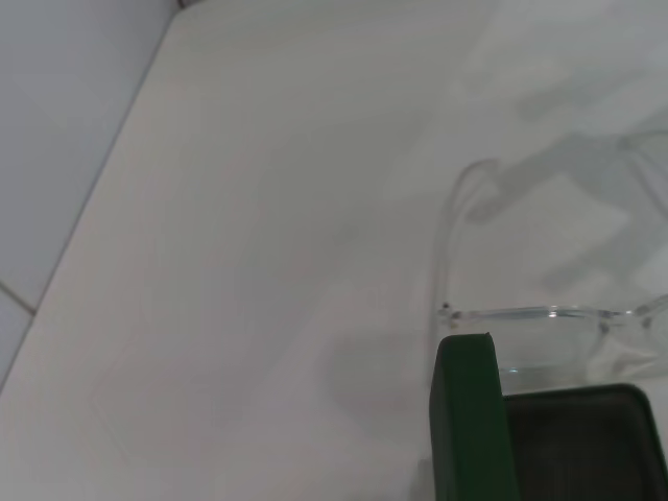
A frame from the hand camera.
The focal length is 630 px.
Distance of pixel (491, 49) relative to pixel (232, 55) (m)? Number only.

0.233

what depth is pixel (232, 55) at
Measure in m. Number only.

0.566

What depth would a depth sensor at the camera report for pixel (563, 174) (m)? Number only.

0.358

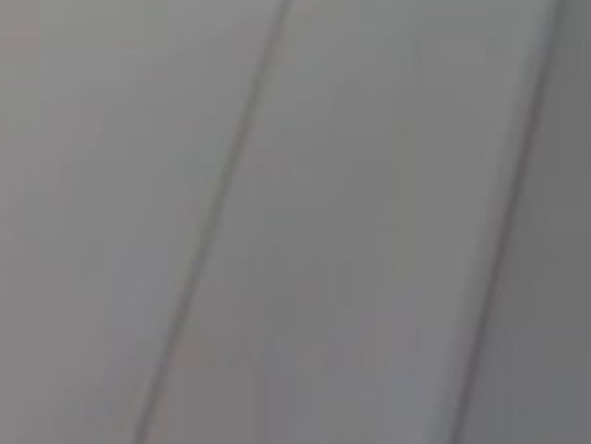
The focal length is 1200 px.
Distance of pixel (357, 64) relative to pixel (453, 80) (m)? Number only.

0.141

what depth is pixel (151, 54) at
Measure in m. Number only.

0.562

What depth would a depth sensor at the camera report for pixel (357, 64) (m)? Number only.

0.729

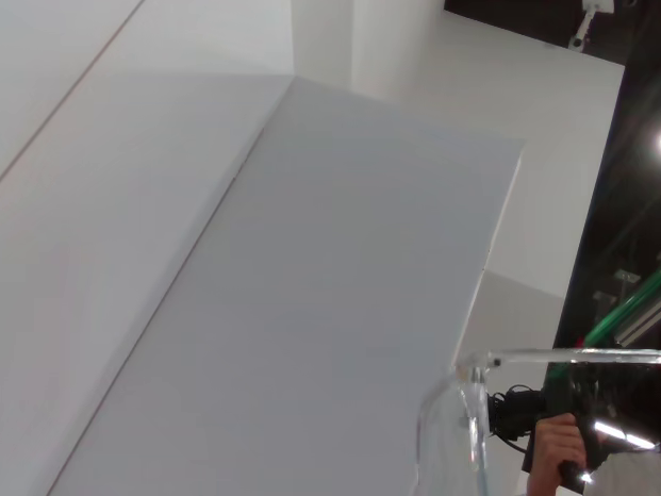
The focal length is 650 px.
Distance of pixel (522, 194) relative to pixel (86, 299) (m)? Number only.

1.604

what depth is pixel (601, 259) at
Measure in m. Number only.

3.756

What depth would a depth sensor at the camera report for pixel (402, 119) (m)? Number only.

0.982

